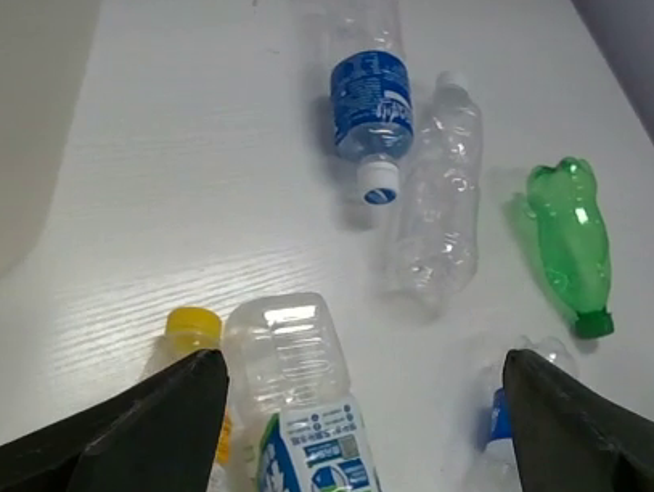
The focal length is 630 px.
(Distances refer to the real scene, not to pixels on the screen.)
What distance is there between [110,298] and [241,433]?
0.114 metres

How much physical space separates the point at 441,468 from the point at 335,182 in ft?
0.761

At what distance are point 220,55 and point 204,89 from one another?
1.53 inches

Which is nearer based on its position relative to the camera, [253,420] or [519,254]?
[253,420]

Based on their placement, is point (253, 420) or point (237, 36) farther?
point (237, 36)

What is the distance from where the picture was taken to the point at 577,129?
2.230 ft

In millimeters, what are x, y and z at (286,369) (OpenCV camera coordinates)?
(-24, 76, 388)

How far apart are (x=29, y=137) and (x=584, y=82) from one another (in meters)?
0.642

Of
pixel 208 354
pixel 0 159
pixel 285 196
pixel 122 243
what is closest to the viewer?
pixel 208 354

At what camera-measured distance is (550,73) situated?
0.703 m

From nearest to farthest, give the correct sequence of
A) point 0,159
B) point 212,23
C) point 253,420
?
point 0,159
point 253,420
point 212,23

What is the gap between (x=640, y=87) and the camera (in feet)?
2.581

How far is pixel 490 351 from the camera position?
0.493 meters

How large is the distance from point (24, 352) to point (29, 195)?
0.329 feet

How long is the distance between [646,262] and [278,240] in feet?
1.333

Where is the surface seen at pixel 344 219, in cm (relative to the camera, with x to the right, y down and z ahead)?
(1.4, -2.0, 49.2)

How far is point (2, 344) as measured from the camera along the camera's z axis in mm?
358

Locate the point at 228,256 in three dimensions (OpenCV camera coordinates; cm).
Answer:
(-6.6, 0.8, 43.8)

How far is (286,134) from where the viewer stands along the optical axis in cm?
50.6

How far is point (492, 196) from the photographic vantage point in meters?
0.573

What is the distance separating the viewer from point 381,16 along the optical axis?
0.523m

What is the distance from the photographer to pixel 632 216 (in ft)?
2.142

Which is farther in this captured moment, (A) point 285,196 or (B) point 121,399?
(A) point 285,196
